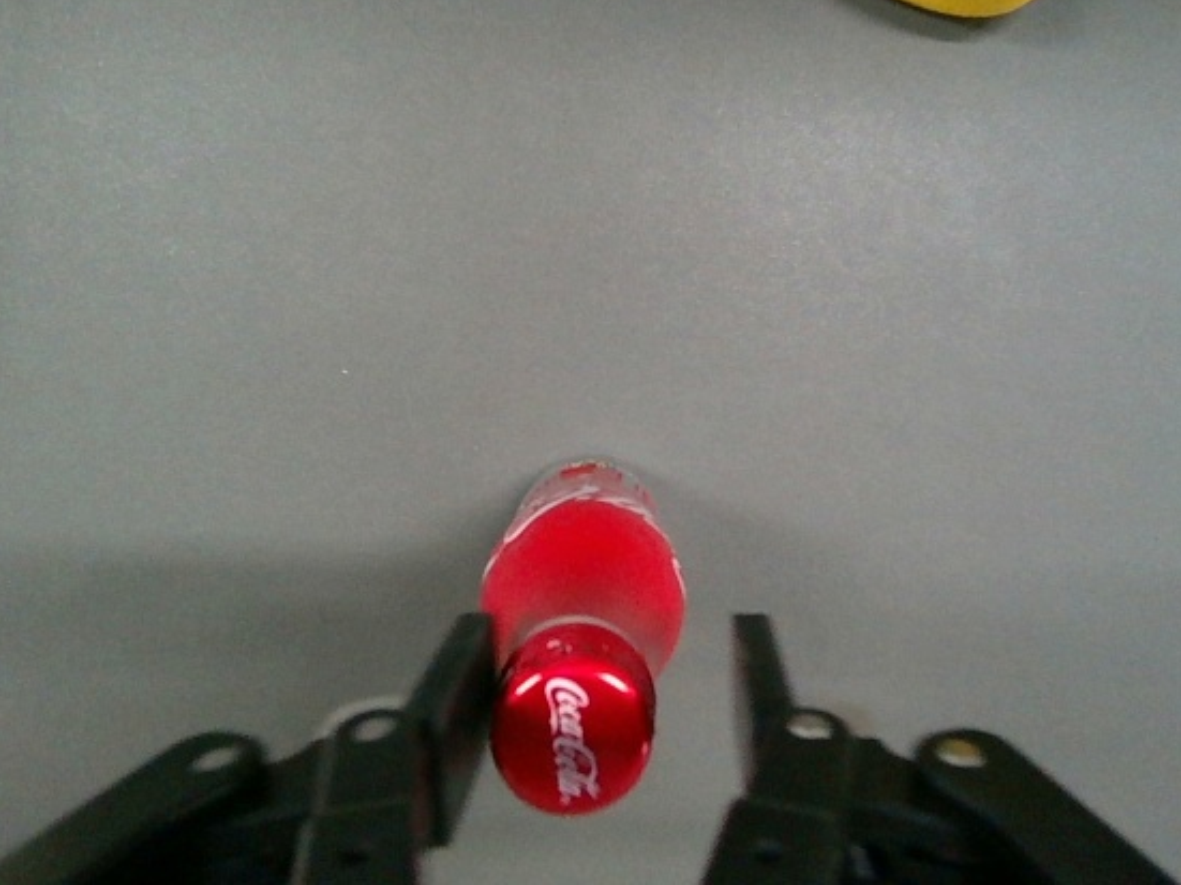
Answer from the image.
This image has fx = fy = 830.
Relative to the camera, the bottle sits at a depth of 16.9 centimetres.
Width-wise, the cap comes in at 2.5 centimetres.
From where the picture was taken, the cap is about 12.8 centimetres away.
